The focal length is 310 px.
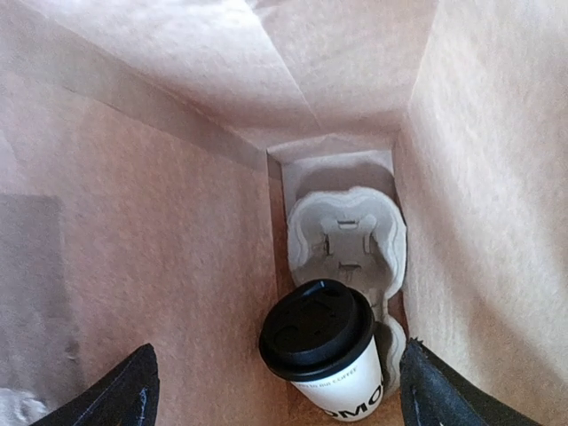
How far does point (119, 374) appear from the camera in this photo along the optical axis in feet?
0.23

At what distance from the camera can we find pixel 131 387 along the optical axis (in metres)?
0.07

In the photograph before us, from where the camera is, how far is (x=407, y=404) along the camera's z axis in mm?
84

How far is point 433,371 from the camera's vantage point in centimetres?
7.1

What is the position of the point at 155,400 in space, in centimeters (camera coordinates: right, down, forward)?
(-4.2, 6.5, 8.6)

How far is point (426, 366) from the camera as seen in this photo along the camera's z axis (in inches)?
2.97

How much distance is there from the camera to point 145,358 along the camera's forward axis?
8.5 cm

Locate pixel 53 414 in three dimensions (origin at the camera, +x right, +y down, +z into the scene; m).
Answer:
(-0.054, 0.049, 0.048)

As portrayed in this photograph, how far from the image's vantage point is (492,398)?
5.3 cm

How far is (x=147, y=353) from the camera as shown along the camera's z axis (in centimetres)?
8.7

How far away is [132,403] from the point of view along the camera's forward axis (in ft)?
0.24
